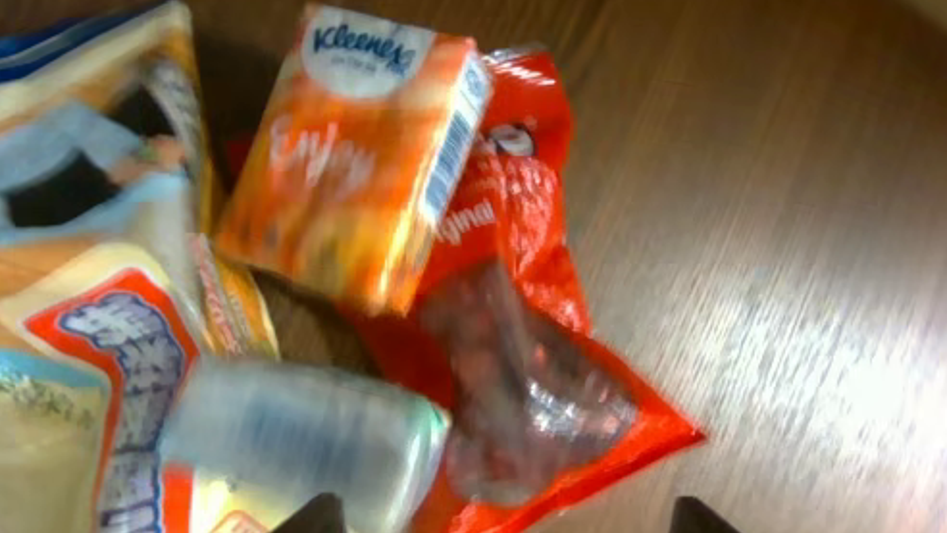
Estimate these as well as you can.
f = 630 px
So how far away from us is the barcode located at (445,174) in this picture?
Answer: 176 mm
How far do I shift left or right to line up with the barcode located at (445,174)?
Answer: 17 mm to the left
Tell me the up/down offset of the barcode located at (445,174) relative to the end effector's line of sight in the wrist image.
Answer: 30 mm up
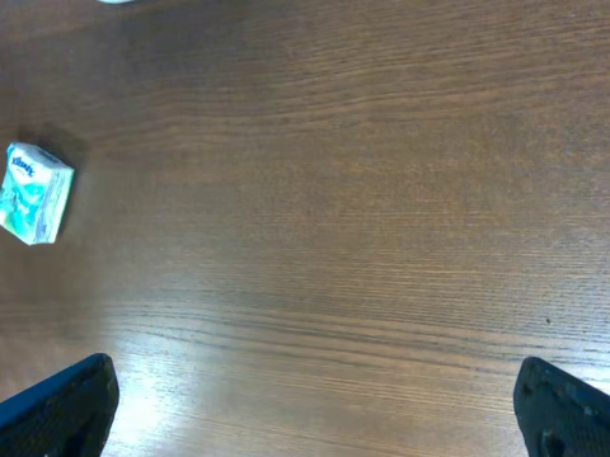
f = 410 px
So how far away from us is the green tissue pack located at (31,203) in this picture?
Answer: 345 mm
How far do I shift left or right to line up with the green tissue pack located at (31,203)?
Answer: 241 mm to the left
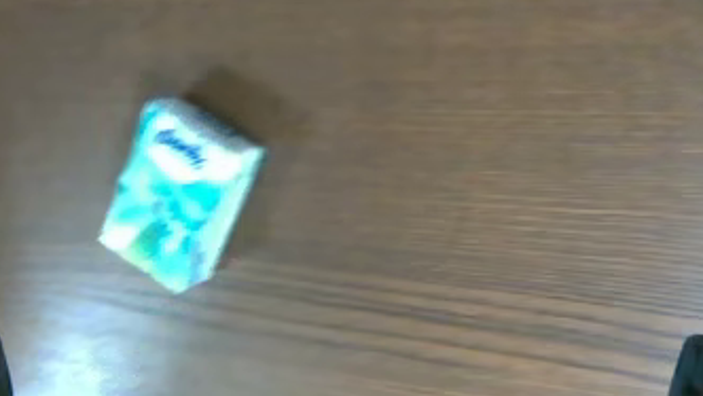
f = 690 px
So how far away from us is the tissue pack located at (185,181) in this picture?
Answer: 302 mm
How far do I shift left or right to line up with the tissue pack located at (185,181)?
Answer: 68 mm to the left
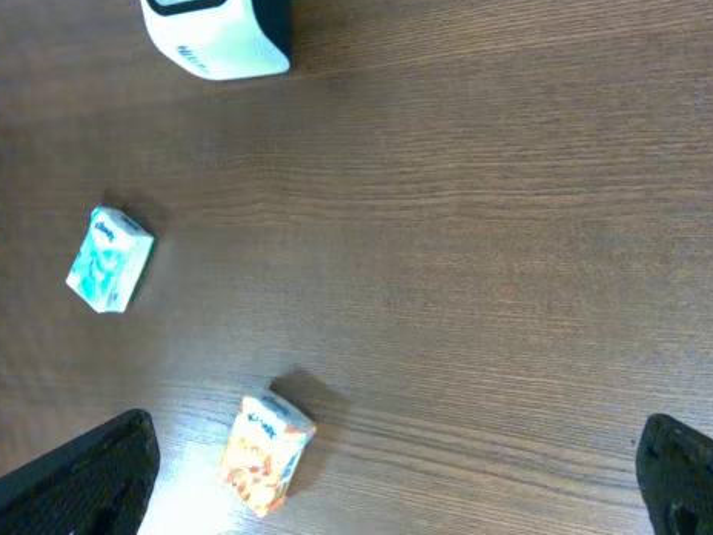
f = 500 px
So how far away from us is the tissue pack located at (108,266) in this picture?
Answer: 405 mm
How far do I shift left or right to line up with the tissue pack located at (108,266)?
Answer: 236 mm to the left
